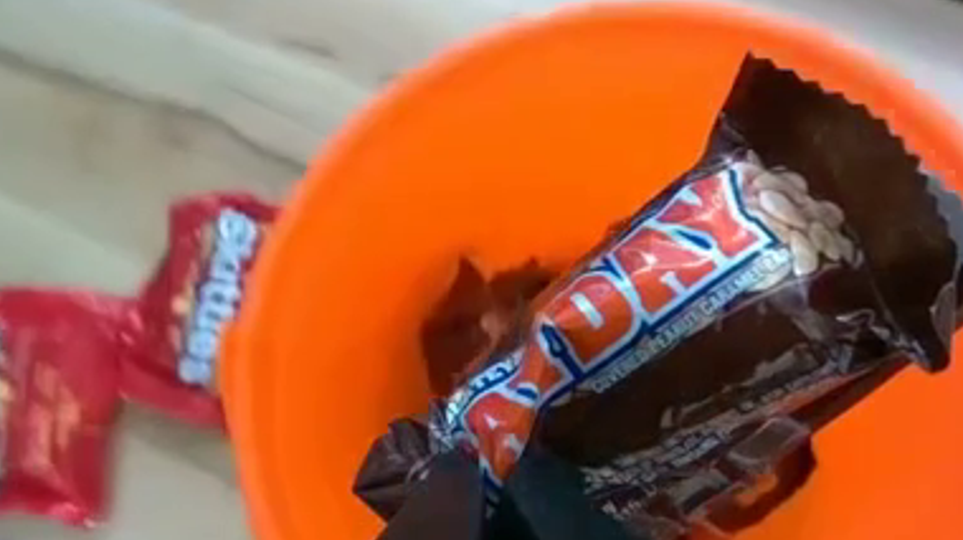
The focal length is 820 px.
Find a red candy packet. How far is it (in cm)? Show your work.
Position in the image: (13, 452)
Edges: (10, 509), (34, 290)
Span in the image = √((34 − 10)² + (509 − 290)²) = 220 px
Physical span ≈ 7.6 cm
Depth = focal length × physical span / span in the image = 820 × 7.6 / 220 = 28.3 cm
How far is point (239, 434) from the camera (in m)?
0.155
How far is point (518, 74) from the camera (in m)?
0.163
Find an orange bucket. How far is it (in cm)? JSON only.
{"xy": [520, 143], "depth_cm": 18.5}
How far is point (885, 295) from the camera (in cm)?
9.9
